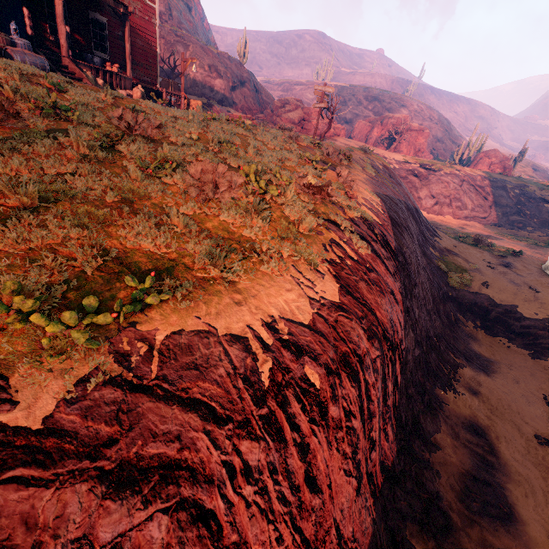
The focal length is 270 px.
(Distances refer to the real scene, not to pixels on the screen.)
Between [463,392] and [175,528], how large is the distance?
10.5 meters

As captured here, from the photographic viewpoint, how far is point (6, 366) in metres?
2.43

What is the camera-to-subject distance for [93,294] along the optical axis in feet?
10.6

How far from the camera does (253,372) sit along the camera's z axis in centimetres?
330

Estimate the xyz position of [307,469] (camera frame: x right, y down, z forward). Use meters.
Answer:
(0.42, 2.49, 3.50)

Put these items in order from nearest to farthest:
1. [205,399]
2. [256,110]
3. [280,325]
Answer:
1. [205,399]
2. [280,325]
3. [256,110]

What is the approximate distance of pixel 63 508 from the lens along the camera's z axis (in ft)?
6.94

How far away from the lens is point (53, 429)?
230cm

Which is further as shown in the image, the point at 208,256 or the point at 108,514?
the point at 208,256

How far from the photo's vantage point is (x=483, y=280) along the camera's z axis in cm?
1525

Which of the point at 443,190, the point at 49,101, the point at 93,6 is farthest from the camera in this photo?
the point at 443,190

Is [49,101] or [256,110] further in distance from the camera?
[256,110]

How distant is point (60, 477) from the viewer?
85.8 inches

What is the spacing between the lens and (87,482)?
2234 mm

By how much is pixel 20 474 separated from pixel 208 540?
1723 millimetres

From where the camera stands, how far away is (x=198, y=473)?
2.63 metres

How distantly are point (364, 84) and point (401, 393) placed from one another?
8978 cm

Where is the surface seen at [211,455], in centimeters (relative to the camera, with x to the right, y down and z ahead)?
(-63, 181, 274)

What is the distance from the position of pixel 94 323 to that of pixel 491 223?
3878 centimetres

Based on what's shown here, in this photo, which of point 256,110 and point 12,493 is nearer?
point 12,493

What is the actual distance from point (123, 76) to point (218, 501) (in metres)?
17.8

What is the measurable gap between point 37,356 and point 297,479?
3.13 meters

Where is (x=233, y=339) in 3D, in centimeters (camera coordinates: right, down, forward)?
(-52, 83, 351)
